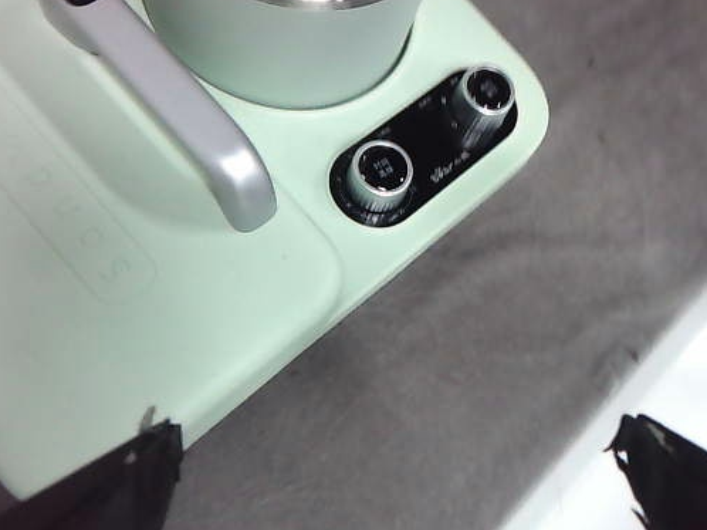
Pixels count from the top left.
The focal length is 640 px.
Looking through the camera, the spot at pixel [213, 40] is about 31.9 cm away.
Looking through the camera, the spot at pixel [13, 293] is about 27.5 cm away.
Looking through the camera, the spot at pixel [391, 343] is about 38.5 cm away.
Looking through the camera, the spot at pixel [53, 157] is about 29.6 cm away.
